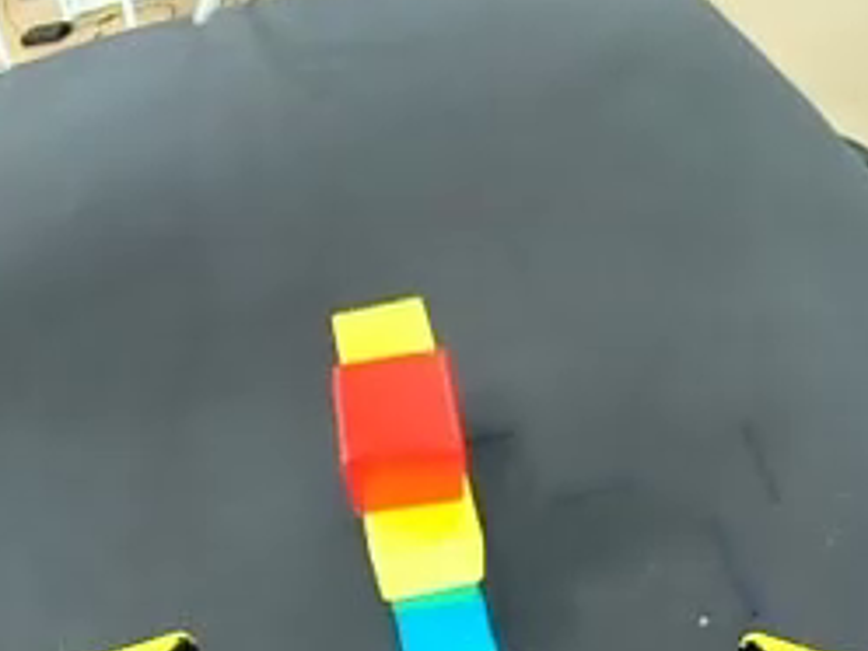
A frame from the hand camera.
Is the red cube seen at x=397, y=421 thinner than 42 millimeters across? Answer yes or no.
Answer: Yes
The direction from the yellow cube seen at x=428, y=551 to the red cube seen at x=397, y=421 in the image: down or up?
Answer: Up
